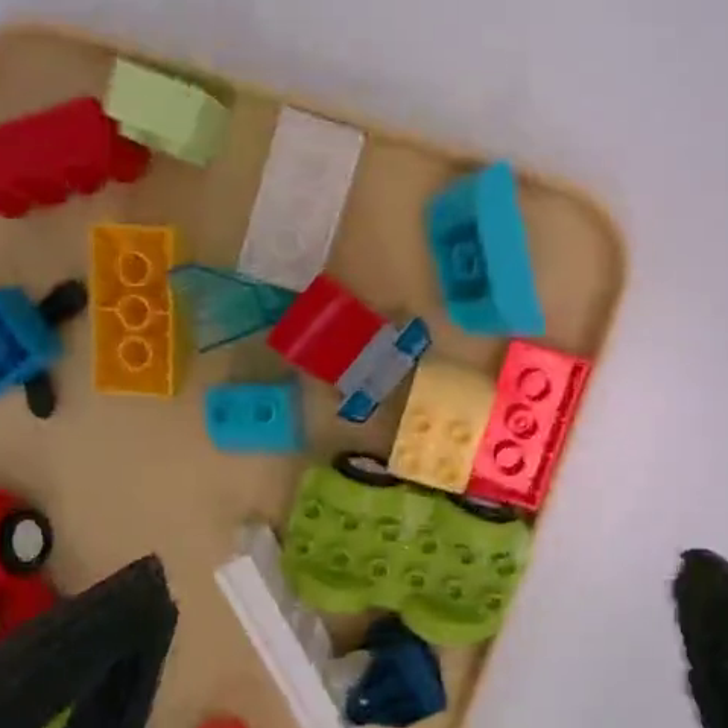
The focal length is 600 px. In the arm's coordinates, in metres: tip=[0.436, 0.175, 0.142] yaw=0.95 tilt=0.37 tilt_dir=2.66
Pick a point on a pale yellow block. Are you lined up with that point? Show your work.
Pale yellow block: pixel (443, 427)
Where the gripper would land: (442, 423)
Offset right in the image ~ 0.000 m
Offset up in the image ~ -0.001 m
Image right, in the arm's axes = (cos(yaw), sin(yaw)) = (cos(0.95), sin(0.95)) = (0.582, 0.813)
Image up, in the arm's axes = (-sin(yaw), cos(yaw)) = (-0.813, 0.582)
Move = offset right * image right + offset up * image up = 0.000 * (0.582, 0.813) + (-0.001) * (-0.813, 0.582) = (0.001, -0.001) m
Goal = tip + move = (0.436, 0.175) + (0.001, -0.001) = (0.437, 0.174) m
Distance to move = sqrt(0.001**2 + (-0.001)**2) = 0.001 m
Lined up (within 0.02 m)? 0.001 < 0.02, so yes
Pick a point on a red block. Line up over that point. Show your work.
Red block: pixel (529, 424)
Where the gripper would land: (442, 423)
Offset right in the image ~ 0.036 m
Offset up in the image ~ -0.002 m
Image right, in the arm's axes = (cos(yaw), sin(yaw)) = (cos(0.95), sin(0.95)) = (0.582, 0.813)
Image up, in the arm's axes = (-sin(yaw), cos(yaw)) = (-0.813, 0.582)
Move = offset right * image right + offset up * image up = 0.036 * (0.582, 0.813) + (-0.002) * (-0.813, 0.582) = (0.023, 0.028) m
Goal = tip + move = (0.436, 0.175) + (0.023, 0.028) = (0.459, 0.203) m
Distance to move = sqrt(0.023**2 + 0.028**2) = 0.036 m
Already lined up (within 0.02 m)? 0.036 >= 0.02, so no
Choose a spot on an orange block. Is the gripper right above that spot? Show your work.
Orange block: pixel (132, 312)
Where the gripper would land: (442, 423)
Offset right in the image ~ -0.121 m
Offset up in the image ~ 0.045 m
Image right, in the arm's axes = (cos(yaw), sin(yaw)) = (cos(0.95), sin(0.95)) = (0.582, 0.813)
Image up, in the arm's axes = (-sin(yaw), cos(yaw)) = (-0.813, 0.582)
Move = offset right * image right + offset up * image up = -0.121 * (0.582, 0.813) + 0.045 * (-0.813, 0.582) = (-0.107, -0.072) m
Goal = tip + move = (0.436, 0.175) + (-0.107, -0.072) = (0.329, 0.103) m
Distance to move = sqrt((-0.107)**2 + (-0.072)**2) = 0.129 m
Lined up (within 0.02 m)? 0.129 >= 0.02, so no
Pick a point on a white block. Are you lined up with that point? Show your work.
White block: pixel (300, 199)
Where the gripper would land: (442, 423)
Offset right in the image ~ -0.054 m
Offset up in the image ~ 0.088 m
Image right, in the arm's axes = (cos(yaw), sin(yaw)) = (cos(0.95), sin(0.95)) = (0.582, 0.813)
Image up, in the arm's axes = (-sin(yaw), cos(yaw)) = (-0.813, 0.582)
Move = offset right * image right + offset up * image up = -0.054 * (0.582, 0.813) + 0.088 * (-0.813, 0.582) = (-0.103, 0.007) m
Goal = tip + move = (0.436, 0.175) + (-0.103, 0.007) = (0.333, 0.182) m
Distance to move = sqrt((-0.103)**2 + 0.007**2) = 0.103 m
Lined up (within 0.02 m)? 0.103 >= 0.02, so no
